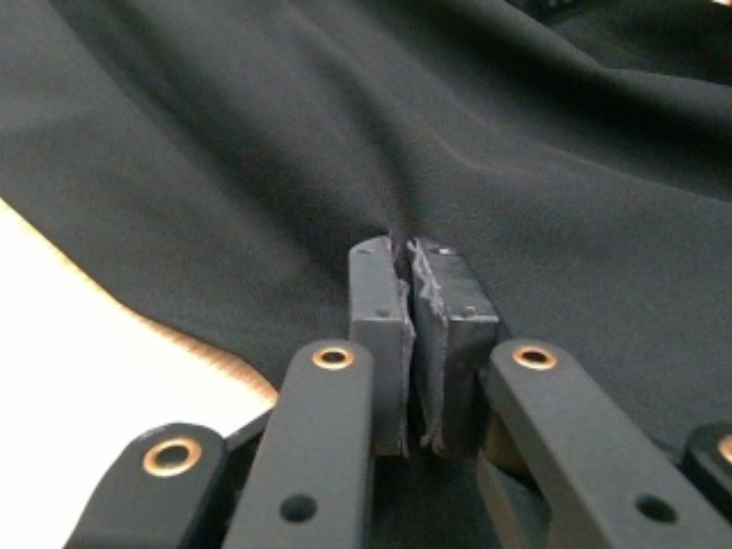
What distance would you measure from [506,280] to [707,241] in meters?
0.070

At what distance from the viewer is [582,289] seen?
146 mm

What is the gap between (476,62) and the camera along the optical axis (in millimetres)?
186

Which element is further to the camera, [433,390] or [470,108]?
[470,108]

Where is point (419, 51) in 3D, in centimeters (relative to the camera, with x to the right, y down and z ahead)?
(2.0, -8.5, 18.9)

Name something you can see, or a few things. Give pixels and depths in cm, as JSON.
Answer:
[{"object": "black fabric", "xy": [579, 172], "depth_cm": 17.0}]

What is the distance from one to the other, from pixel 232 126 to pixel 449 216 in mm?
76

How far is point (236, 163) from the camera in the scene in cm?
15.9

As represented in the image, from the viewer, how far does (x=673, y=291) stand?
147 mm

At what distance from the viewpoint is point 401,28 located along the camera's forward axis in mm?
191

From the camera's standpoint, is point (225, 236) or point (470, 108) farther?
point (470, 108)

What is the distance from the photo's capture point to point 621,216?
0.159m

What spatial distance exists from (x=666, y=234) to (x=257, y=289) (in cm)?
12.8

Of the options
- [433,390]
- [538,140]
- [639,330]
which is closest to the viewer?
[433,390]

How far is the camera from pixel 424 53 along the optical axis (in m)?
0.189

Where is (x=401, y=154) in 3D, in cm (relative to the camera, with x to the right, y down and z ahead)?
(1.2, -4.0, 16.4)

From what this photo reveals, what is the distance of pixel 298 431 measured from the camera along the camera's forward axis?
0.199 feet

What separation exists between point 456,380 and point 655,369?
76 mm
